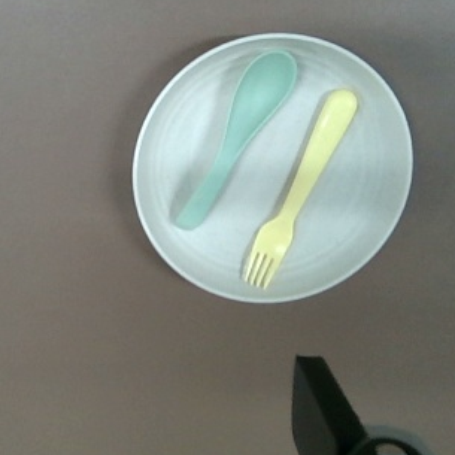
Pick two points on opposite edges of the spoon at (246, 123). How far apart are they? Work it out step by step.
Real size ≈ 14.5 cm
Opposite edges: (193, 229), (282, 52)
Size in pixels = √((282 − 193)² + (229 − 52)²) = 198 px
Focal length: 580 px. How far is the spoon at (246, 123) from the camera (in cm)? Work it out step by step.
Depth = focal length × real size ÷ size in pixels = 580 × 14.5 ÷ 198 = 42.5 cm
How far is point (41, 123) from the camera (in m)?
0.42
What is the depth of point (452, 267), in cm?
45.6
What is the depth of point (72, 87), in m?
0.41
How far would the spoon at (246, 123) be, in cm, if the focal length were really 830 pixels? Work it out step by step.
Depth = focal length × real size ÷ size in pixels = 830 × 14.5 ÷ 198 = 60.8 cm
